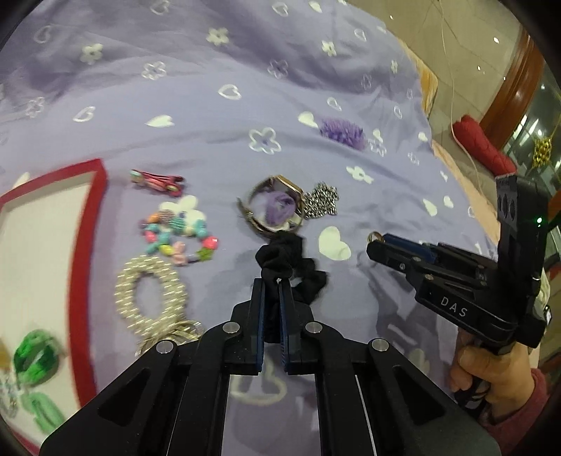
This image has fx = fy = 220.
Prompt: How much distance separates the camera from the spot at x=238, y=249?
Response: ~178mm

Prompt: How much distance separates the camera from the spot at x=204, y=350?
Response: ~65mm

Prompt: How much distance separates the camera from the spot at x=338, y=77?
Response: ~394mm

